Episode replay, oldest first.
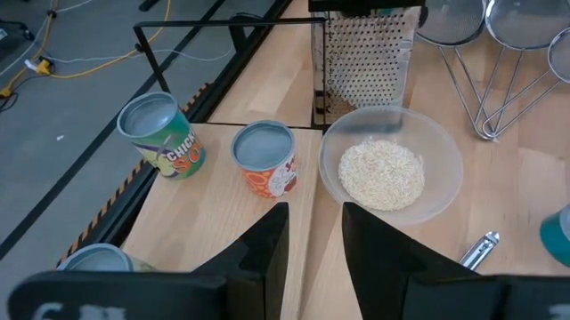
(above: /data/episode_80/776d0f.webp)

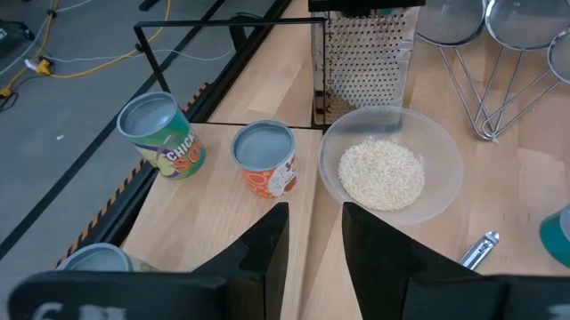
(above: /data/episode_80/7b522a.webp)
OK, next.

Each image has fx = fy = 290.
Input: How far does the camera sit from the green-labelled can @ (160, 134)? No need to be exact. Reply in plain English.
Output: It's 29 centimeters away.
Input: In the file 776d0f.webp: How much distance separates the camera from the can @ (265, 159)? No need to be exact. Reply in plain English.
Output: It's roughly 29 centimeters from the lens.
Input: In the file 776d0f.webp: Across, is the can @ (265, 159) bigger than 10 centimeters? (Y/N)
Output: N
